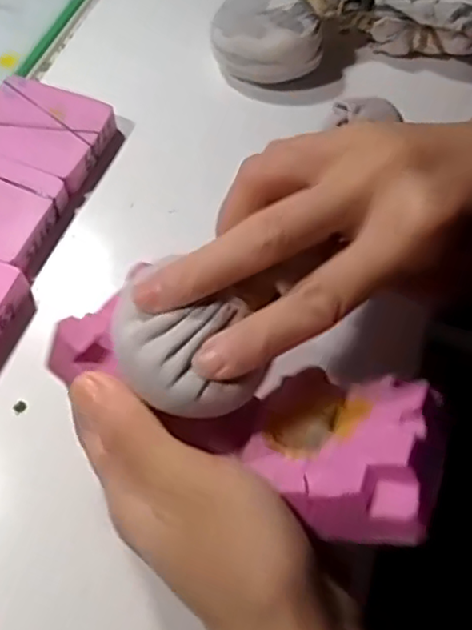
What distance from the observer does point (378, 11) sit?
1.154 ft

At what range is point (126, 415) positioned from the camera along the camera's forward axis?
21.0cm

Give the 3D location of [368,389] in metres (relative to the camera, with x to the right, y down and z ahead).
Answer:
(0.045, 0.023, 0.230)

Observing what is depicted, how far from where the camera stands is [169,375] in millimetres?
209

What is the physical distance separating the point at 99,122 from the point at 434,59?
0.209 m

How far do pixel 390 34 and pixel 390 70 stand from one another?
0.022 metres

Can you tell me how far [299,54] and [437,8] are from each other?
82 mm

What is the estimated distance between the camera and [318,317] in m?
0.199

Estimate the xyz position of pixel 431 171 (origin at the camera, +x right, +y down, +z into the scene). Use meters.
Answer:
(0.060, -0.045, 0.194)

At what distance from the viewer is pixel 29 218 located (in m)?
0.310

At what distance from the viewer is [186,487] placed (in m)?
0.202

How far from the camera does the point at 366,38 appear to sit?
37.4 centimetres

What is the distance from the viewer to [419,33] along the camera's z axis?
1.178ft

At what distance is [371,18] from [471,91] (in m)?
0.075

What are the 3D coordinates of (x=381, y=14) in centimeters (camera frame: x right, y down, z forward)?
(8.5, -17.6, 35.2)

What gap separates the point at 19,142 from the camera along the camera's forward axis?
12.81 inches

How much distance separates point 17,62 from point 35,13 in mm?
44
